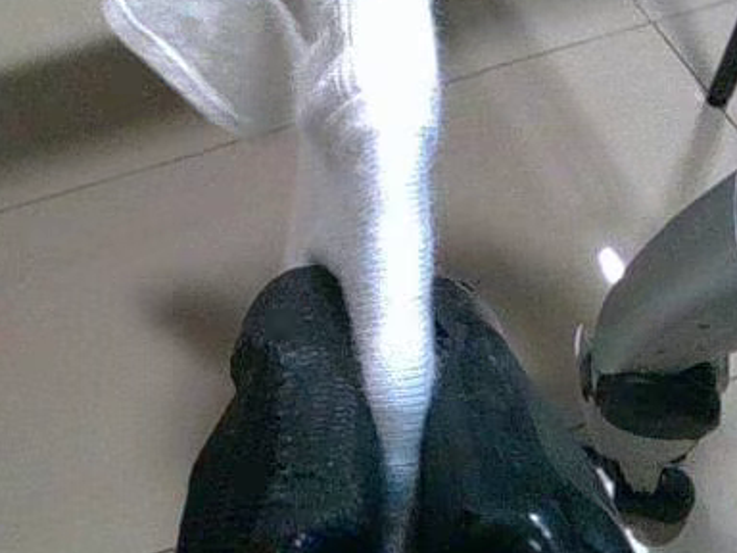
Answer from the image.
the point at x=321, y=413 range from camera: 65 mm
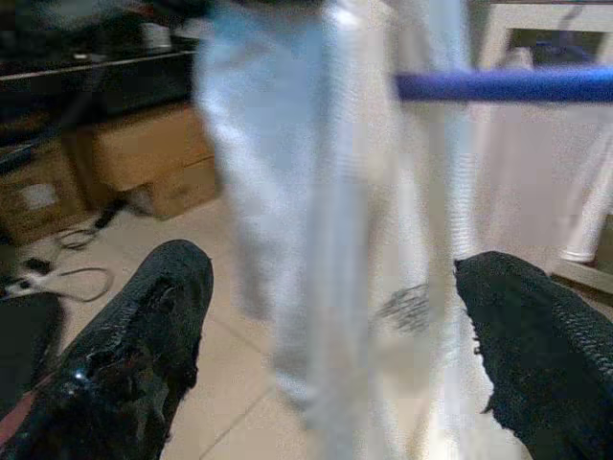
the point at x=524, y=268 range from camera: 83 mm
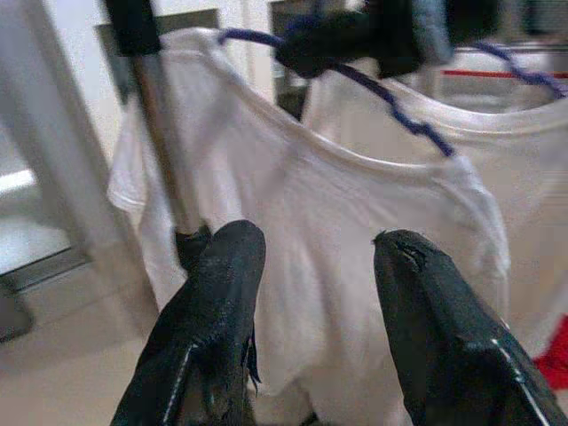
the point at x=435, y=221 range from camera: 282 mm
